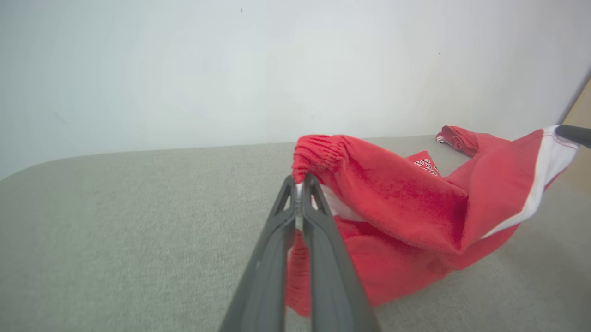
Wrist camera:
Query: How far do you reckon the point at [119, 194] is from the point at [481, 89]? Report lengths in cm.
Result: approximately 107.9 centimetres
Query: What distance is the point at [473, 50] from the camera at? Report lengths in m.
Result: approximately 0.685 metres
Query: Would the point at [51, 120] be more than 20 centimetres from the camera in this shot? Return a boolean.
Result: true
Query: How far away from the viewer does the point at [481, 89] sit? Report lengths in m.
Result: approximately 0.776 metres
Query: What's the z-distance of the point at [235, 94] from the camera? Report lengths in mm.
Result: approximately 560 millimetres
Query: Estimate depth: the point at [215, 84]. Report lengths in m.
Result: approximately 0.536 metres
